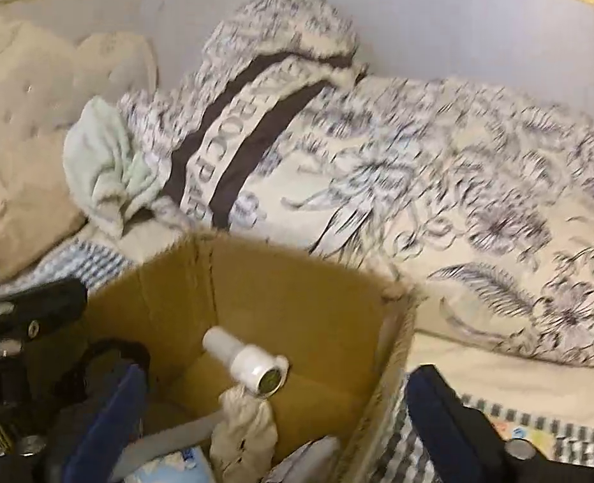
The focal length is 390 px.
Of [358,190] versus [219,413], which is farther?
[358,190]

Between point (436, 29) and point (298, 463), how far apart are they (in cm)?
113.0

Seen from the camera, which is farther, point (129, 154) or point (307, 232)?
point (129, 154)

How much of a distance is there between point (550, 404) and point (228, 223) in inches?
18.38

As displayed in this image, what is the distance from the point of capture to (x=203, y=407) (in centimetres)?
36.0

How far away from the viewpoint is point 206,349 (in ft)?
1.359

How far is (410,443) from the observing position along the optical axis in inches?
13.01

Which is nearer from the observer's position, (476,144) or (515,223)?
(515,223)

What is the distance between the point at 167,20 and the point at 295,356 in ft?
5.138

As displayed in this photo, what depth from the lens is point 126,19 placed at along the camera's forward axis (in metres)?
1.406

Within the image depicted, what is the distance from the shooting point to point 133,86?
4.765 feet

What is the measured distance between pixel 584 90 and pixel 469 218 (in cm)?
79.4

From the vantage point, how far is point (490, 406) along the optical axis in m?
0.362

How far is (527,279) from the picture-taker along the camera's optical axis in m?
0.404

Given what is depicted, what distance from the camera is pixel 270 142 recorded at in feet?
1.668

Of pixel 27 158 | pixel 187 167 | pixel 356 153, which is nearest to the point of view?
pixel 356 153

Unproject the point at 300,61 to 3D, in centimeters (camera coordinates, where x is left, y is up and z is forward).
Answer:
(-0.8, 29.7, 60.2)

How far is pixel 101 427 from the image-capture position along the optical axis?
87mm

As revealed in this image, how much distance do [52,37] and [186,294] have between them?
1.340 metres

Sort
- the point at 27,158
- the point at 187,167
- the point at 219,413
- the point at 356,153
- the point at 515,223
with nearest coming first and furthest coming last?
the point at 219,413
the point at 515,223
the point at 356,153
the point at 187,167
the point at 27,158

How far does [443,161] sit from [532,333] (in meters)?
0.242

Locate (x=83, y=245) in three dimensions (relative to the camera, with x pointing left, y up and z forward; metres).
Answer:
(0.369, -0.003, 0.613)

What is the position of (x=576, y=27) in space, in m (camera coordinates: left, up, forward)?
(-0.757, 0.581, 0.744)
